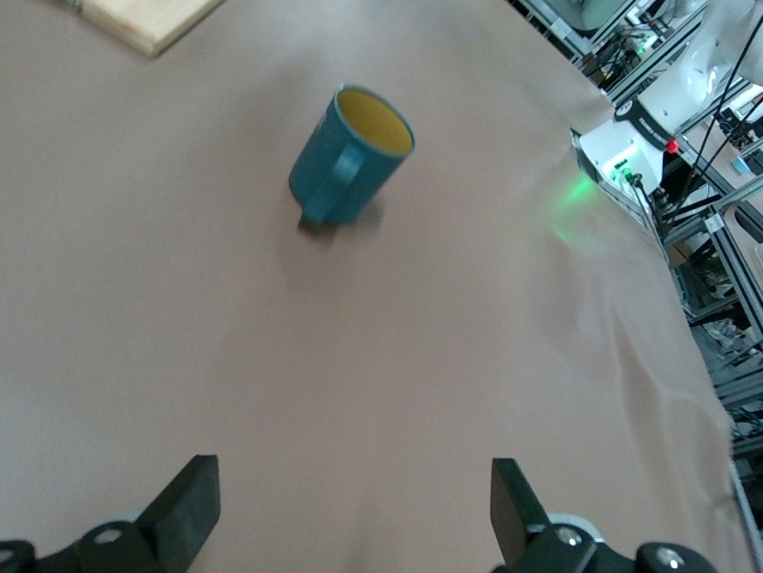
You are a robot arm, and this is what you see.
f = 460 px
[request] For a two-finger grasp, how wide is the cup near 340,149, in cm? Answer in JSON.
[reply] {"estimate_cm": 7.3}
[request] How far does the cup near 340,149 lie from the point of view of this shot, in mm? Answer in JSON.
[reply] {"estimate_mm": 369}
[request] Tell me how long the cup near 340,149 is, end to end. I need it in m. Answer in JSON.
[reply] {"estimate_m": 0.133}
